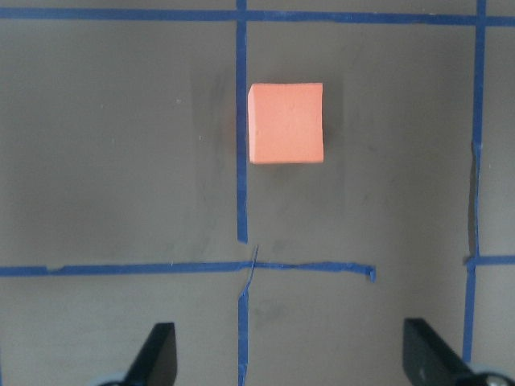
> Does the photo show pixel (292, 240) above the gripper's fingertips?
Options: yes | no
yes
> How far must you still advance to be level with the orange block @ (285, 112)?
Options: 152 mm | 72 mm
152 mm
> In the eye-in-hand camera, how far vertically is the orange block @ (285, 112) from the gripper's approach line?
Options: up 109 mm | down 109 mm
up 109 mm
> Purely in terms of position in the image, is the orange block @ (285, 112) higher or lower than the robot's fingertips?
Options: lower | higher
higher
